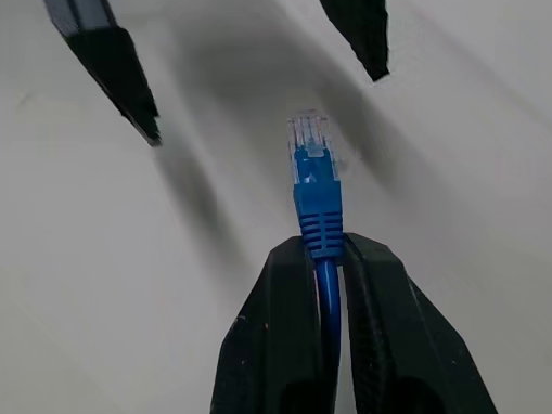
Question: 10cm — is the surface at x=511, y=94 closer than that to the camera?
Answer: Nope.

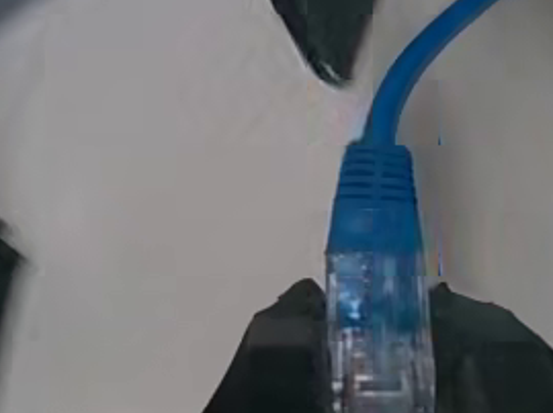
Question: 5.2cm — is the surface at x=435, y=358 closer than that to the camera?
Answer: Nope.

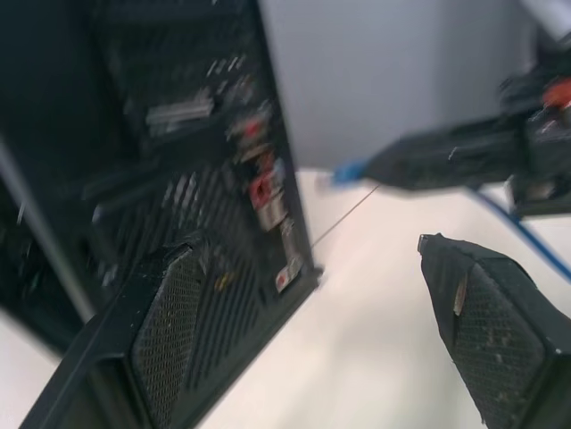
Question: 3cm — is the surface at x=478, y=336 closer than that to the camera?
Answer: Nope.

